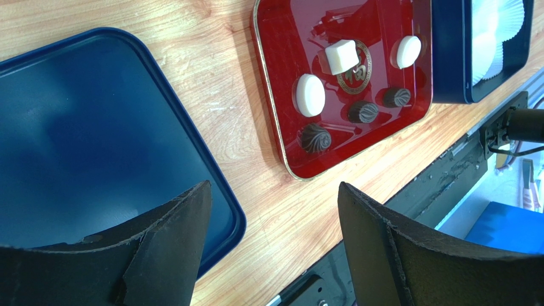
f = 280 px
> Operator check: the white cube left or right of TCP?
Right.
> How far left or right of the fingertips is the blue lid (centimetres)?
Left: 12.4 cm.
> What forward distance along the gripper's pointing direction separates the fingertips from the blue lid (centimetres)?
3.4 cm.
